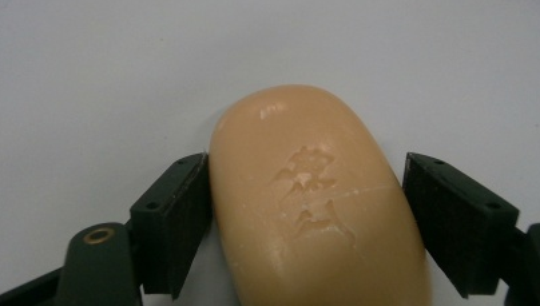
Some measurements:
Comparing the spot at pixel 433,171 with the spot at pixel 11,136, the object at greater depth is the spot at pixel 11,136.
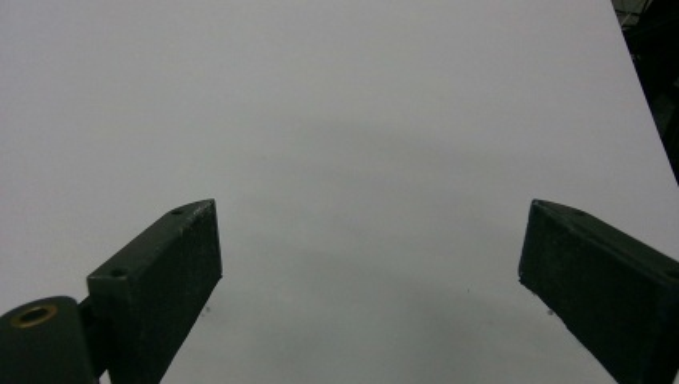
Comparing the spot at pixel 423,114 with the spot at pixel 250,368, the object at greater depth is the spot at pixel 423,114.
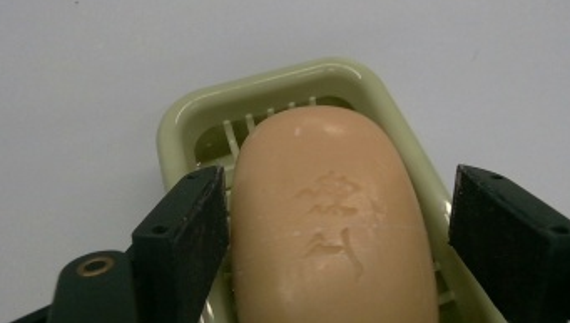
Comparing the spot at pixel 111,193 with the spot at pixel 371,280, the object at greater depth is the spot at pixel 111,193.
